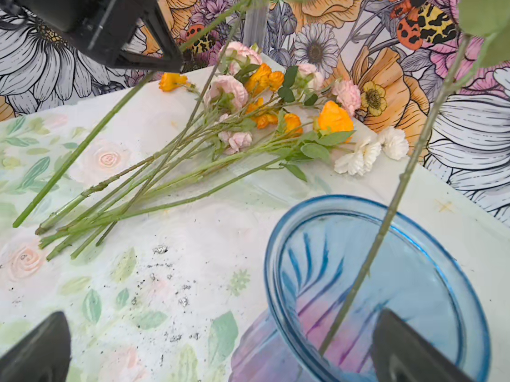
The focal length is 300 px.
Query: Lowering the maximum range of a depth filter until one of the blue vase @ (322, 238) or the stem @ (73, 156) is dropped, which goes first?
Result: The stem.
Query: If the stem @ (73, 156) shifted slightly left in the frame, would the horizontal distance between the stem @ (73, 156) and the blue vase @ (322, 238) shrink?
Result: No.
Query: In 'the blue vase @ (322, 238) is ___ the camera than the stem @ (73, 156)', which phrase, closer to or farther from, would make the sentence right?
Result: Closer to.
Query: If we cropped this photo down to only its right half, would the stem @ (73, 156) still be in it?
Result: No.
